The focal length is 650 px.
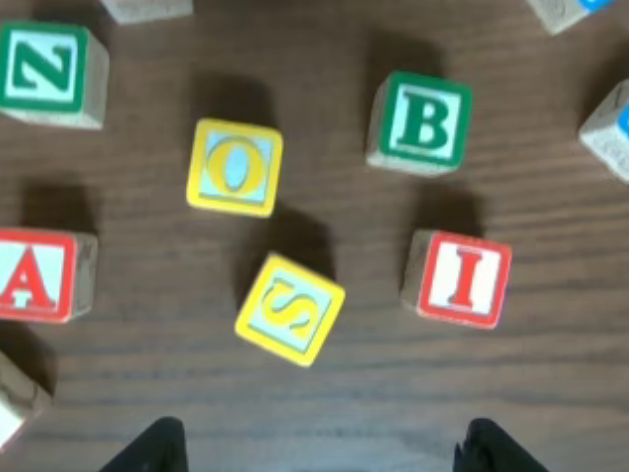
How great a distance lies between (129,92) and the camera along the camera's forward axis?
9.65 inches

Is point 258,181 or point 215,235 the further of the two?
point 215,235

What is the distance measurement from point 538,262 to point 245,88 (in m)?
0.135

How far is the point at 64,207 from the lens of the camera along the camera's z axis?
244 mm

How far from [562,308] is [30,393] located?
20.6 cm

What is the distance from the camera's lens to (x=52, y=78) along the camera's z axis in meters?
0.214

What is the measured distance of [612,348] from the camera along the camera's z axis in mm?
262

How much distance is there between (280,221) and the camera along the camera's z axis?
0.250 m

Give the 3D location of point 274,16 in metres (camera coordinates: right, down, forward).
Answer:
(-0.015, -0.085, 0.249)

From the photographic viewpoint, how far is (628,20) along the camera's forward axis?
26.1 centimetres

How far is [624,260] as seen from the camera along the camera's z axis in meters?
0.262

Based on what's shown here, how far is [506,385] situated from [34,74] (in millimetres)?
209

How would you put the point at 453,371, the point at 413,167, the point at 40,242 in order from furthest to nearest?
the point at 453,371 → the point at 413,167 → the point at 40,242

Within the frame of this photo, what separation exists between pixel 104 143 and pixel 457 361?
0.161 m

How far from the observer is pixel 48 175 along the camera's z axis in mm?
243

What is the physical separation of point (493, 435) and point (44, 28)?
0.643 ft

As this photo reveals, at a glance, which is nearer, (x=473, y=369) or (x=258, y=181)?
(x=258, y=181)

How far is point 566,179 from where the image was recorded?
0.850ft

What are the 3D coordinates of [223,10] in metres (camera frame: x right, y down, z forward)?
(-0.035, -0.087, 0.248)

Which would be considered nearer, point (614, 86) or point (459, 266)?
point (459, 266)

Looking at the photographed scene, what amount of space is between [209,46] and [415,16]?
8.2 centimetres

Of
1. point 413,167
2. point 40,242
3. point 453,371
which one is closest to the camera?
point 40,242

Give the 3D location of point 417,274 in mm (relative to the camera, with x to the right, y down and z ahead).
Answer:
(37, 14, 234)
